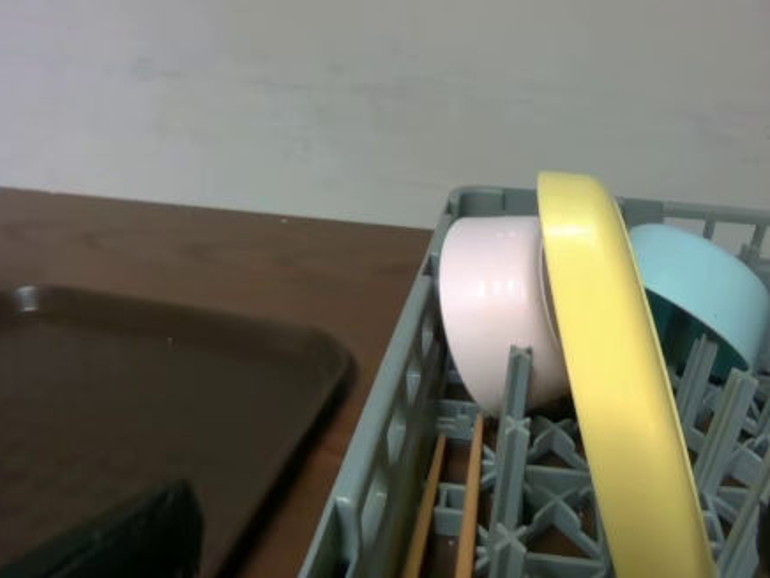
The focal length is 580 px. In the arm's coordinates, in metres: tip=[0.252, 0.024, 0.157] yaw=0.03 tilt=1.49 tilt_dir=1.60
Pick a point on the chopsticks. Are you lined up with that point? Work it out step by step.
Chopsticks: pixel (468, 529)
Going straight down, the gripper lands: below the picture
Gap right in the picture ≈ 0.003 m
Gap up in the picture ≈ 0.121 m
Picture right, in the arm's axes = (cos(yaw), sin(yaw)) = (cos(0.03), sin(0.03)) = (1.000, 0.030)
Picture up, in the arm's axes = (-sin(yaw), cos(yaw)) = (-0.030, 1.000)
Move = gap right * picture right + gap up * picture up = 0.003 * (1.000, 0.030) + 0.121 * (-0.030, 1.000) = (-0.001, 0.121) m
Target = tip + move = (0.252, 0.024) + (-0.001, 0.121) = (0.251, 0.145) m
Length of the move = sqrt((-0.001)^2 + 0.121^2) = 0.121 m
Lined up (within 0.02 m)? 0.121 >= 0.02, so no
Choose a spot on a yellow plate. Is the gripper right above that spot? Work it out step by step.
Yellow plate: pixel (608, 368)
Going straight down, the gripper lands: below the picture
Gap right in the picture ≈ 0.032 m
Gap up in the picture ≈ 0.048 m
Picture right, in the arm's axes = (cos(yaw), sin(yaw)) = (cos(0.03), sin(0.03)) = (1.000, 0.030)
Picture up, in the arm's axes = (-sin(yaw), cos(yaw)) = (-0.030, 1.000)
Move = gap right * picture right + gap up * picture up = 0.032 * (1.000, 0.030) + 0.048 * (-0.030, 1.000) = (0.031, 0.049) m
Target = tip + move = (0.252, 0.024) + (0.031, 0.049) = (0.283, 0.073) m
Length of the move = sqrt(0.031^2 + 0.049^2) = 0.058 m
Lined up (within 0.02 m)? 0.058 >= 0.02, so no
